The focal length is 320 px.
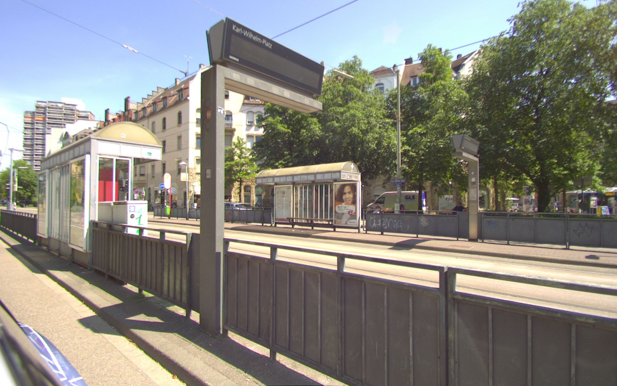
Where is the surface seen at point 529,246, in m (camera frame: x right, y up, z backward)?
(6.46, -1.52, -9.18)

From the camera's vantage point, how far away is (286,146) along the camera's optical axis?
29.5 metres

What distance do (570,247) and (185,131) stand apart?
144ft

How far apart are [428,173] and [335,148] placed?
1088 centimetres

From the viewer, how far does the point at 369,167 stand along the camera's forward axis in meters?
25.9

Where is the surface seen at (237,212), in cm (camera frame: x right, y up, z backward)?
(-390, -121, -1904)

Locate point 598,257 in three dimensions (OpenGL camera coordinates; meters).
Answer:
(6.84, -1.48, -7.44)

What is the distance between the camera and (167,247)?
10.4 metres

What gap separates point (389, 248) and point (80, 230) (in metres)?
8.03

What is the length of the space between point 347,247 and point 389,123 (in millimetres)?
14548

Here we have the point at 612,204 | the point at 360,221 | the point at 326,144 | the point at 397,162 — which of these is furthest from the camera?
the point at 612,204

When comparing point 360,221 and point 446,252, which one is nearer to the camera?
point 446,252

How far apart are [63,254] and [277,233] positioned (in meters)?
7.74

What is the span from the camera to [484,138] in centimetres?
1968

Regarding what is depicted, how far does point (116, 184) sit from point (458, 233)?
10125 millimetres

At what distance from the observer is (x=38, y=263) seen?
23.9 feet

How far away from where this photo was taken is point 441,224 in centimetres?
1115

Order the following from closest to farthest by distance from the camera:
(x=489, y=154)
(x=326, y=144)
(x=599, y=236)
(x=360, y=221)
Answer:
1. (x=599, y=236)
2. (x=360, y=221)
3. (x=489, y=154)
4. (x=326, y=144)

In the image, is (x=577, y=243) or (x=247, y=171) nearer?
(x=577, y=243)

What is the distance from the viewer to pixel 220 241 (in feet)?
39.8

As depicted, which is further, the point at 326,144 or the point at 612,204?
the point at 612,204

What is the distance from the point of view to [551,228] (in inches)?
359

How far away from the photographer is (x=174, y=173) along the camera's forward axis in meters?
46.5
